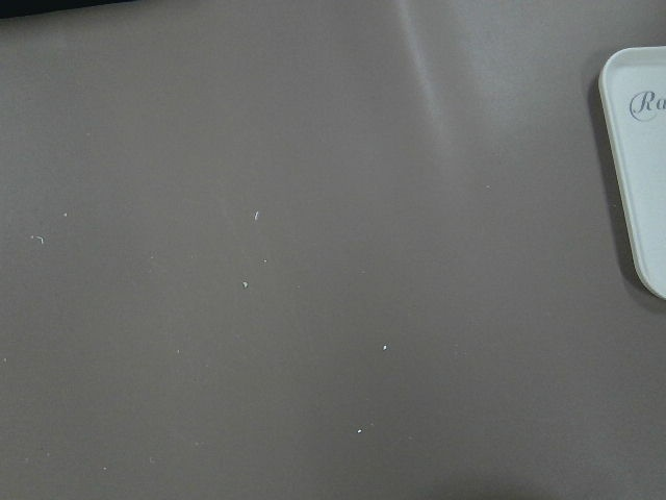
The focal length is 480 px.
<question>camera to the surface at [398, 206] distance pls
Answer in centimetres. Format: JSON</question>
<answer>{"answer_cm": 39.1}</answer>
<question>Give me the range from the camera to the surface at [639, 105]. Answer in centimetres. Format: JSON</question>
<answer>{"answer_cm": 41.8}</answer>
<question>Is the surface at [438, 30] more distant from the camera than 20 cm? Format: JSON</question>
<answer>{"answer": true}</answer>
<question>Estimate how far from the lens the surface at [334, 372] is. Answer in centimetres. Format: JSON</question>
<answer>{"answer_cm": 36.7}</answer>
